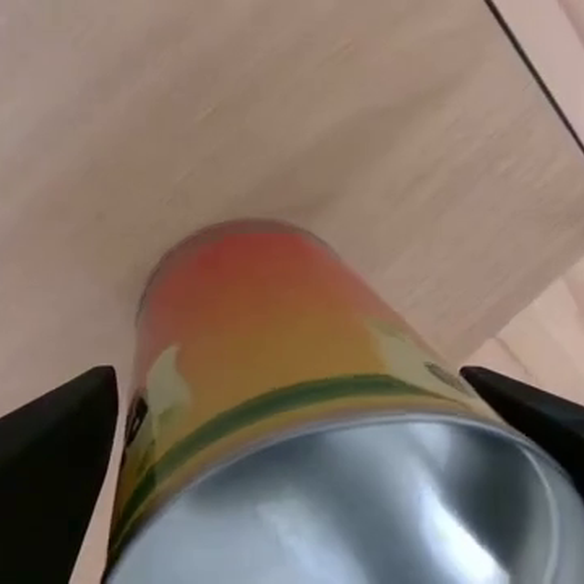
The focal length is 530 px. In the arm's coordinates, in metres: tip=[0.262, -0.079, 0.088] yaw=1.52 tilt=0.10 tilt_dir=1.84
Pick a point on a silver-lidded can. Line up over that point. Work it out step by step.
Silver-lidded can: at (326, 468)
Going straight down, the gripper lands at: (297, 385)
Offset right in the picture ≈ -0.003 m
Offset up in the picture ≈ 0.008 m, after correcting for the viewing angle (in raw pixels, the point is below the landing spot)
Picture right, in the arm's axes = (cos(yaw), sin(yaw)) = (cos(1.52), sin(1.52)) = (0.051, 0.999)
Picture up, in the arm's axes = (-sin(yaw), cos(yaw)) = (-0.999, 0.051)
Move = offset right × picture right + offset up × picture up = -0.003 × (0.051, 0.999) + 0.008 × (-0.999, 0.051) = (-0.008, -0.003) m
Goal = tip + move = (0.262, -0.079) + (-0.008, -0.003) = (0.254, -0.082) m
Length of the move = √((-0.008)² + (-0.003)²) = 0.009 m
Lined up before moving (within 0.02 m)? 0.009 < 0.02, so yes
